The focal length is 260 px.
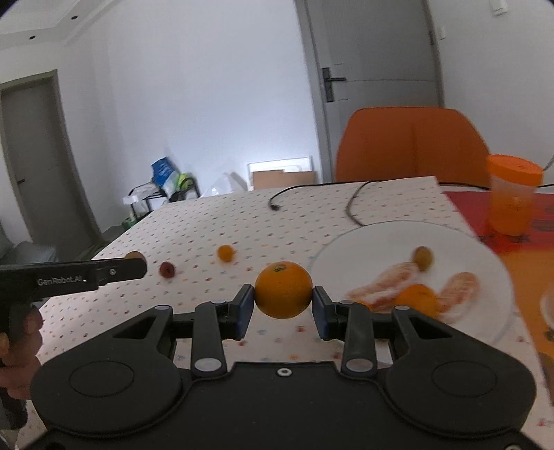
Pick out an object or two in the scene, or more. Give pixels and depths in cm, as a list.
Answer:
- white plate (374, 238): 29.7 cm
- small brown fruit (423, 256): 25.6 cm

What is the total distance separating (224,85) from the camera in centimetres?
158.7

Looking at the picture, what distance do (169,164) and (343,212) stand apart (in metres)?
1.85

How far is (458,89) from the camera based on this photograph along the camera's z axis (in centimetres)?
105.8

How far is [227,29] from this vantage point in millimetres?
1371

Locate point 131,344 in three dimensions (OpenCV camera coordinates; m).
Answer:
(-0.043, 0.032, 0.058)

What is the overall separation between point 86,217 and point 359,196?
2843 mm

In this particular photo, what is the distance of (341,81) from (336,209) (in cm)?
135.7

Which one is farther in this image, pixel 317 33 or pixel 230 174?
pixel 230 174

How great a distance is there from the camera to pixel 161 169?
1787mm

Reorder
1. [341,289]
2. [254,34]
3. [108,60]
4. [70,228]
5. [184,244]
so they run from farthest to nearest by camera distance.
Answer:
1. [70,228]
2. [108,60]
3. [254,34]
4. [184,244]
5. [341,289]

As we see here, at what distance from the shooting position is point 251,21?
4.341ft

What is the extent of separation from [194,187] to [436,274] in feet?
6.57

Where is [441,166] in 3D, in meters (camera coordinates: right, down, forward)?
(0.450, -0.180, 0.631)

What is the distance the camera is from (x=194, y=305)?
0.938 feet

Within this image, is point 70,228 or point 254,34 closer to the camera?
point 254,34

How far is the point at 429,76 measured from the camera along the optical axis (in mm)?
1264

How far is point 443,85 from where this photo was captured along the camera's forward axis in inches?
49.37
